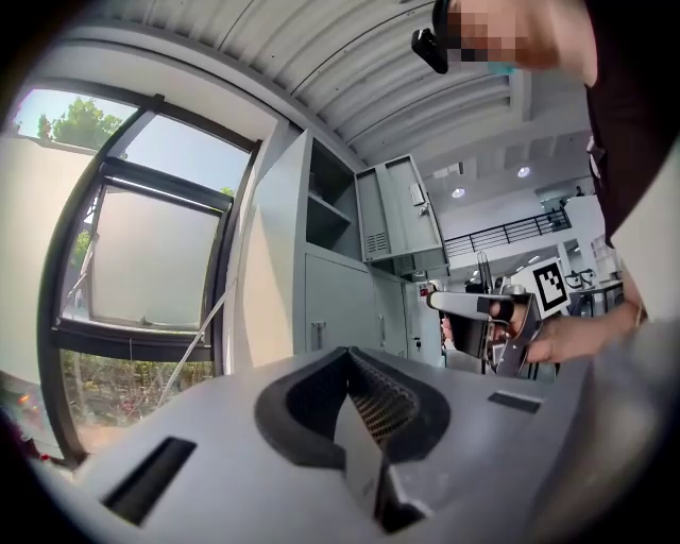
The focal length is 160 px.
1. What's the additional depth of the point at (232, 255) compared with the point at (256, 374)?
67.0 cm
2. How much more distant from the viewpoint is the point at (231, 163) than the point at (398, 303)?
22.3 cm
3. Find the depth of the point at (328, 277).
39.1 cm
